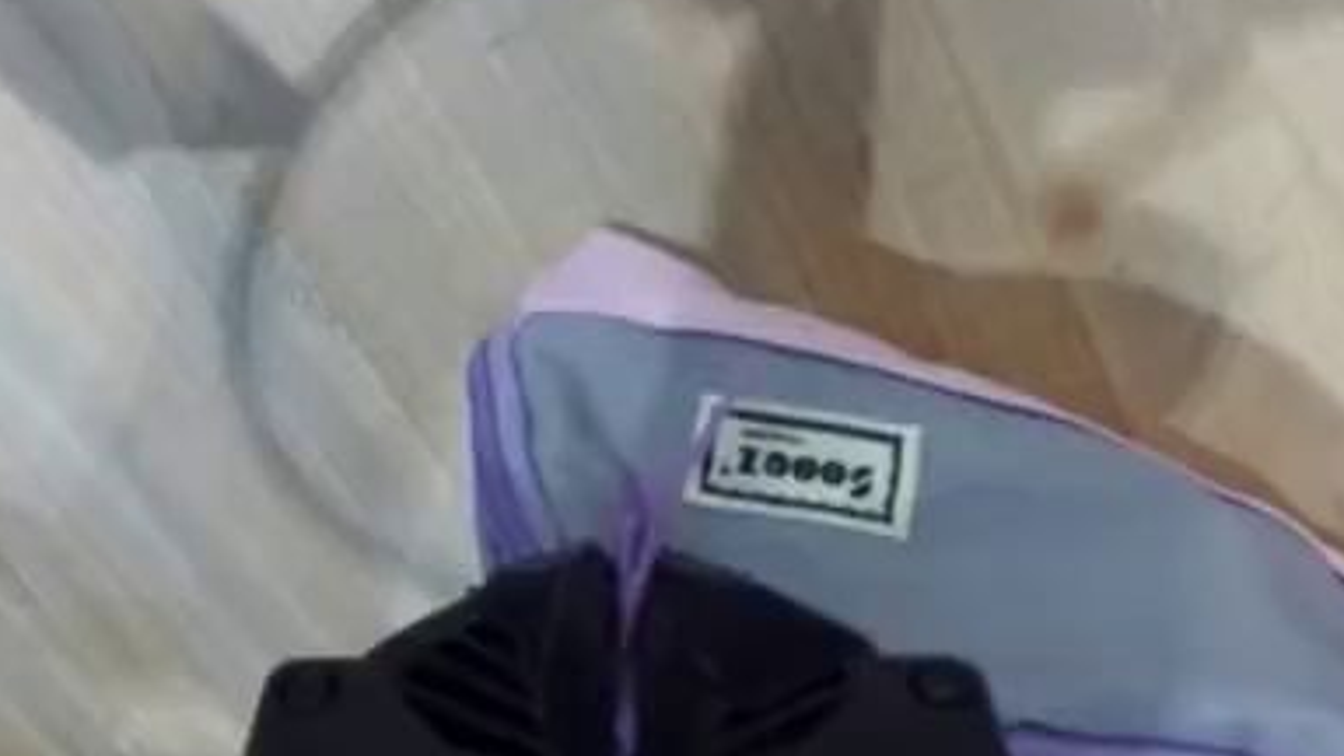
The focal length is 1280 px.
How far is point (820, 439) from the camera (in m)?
0.225
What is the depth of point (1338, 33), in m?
0.235
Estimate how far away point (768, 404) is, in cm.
22.8
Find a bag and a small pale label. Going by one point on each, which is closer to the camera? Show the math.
Bag: pixel (1223, 677), depth ≈ 20.0 cm
Small pale label: pixel (813, 467), depth ≈ 22.2 cm
Compare the depths: 20.0 < 22.2
Closer to the camera: bag
